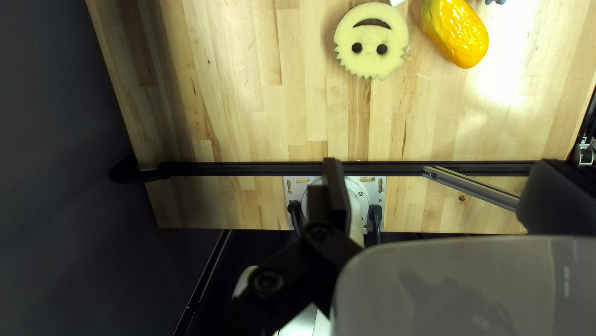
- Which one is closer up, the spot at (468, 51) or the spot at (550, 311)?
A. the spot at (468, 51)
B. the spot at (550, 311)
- B.
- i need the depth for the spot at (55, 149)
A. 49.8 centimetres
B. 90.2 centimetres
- A.
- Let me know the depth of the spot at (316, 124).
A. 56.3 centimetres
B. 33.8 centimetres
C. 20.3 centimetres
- A.
